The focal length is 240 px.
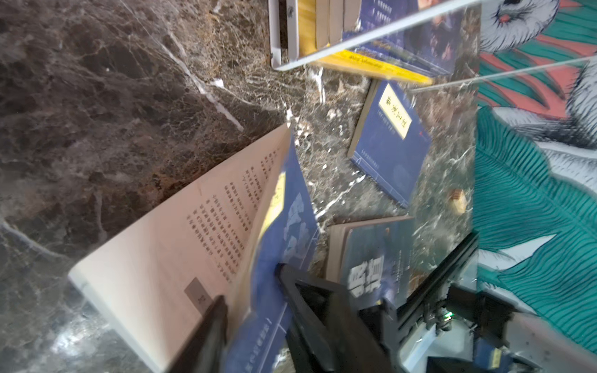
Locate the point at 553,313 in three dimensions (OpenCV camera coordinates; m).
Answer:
(0.689, 0.320, 0.738)

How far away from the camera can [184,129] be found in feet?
0.571

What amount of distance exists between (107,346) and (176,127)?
0.151 metres

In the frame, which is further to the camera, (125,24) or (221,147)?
(221,147)

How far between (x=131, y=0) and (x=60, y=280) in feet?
0.569

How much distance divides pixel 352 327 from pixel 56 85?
0.621 feet

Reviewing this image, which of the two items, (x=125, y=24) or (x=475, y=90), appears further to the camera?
(x=475, y=90)

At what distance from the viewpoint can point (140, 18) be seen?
14.5 cm

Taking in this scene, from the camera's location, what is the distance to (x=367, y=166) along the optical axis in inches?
13.34

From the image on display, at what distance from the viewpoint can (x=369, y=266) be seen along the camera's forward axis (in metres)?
0.352

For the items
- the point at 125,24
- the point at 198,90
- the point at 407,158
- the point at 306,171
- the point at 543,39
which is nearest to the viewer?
the point at 125,24

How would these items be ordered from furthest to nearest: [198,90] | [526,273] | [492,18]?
1. [526,273]
2. [492,18]
3. [198,90]

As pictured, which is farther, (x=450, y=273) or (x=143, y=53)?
(x=450, y=273)

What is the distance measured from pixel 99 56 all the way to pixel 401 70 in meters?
0.298

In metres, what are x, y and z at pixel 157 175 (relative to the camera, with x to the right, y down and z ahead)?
(-0.104, -0.008, 0.165)

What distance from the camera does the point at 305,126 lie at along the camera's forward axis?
10.23 inches

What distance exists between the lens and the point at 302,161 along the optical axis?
263 millimetres

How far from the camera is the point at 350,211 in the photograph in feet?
1.104

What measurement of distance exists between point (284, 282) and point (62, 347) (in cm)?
14.9

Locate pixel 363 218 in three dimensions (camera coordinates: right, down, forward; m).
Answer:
(0.093, 0.043, 0.361)

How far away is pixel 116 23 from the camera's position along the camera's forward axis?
0.448 ft

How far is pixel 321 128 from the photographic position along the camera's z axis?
0.912 feet

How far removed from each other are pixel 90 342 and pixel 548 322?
1.050 meters
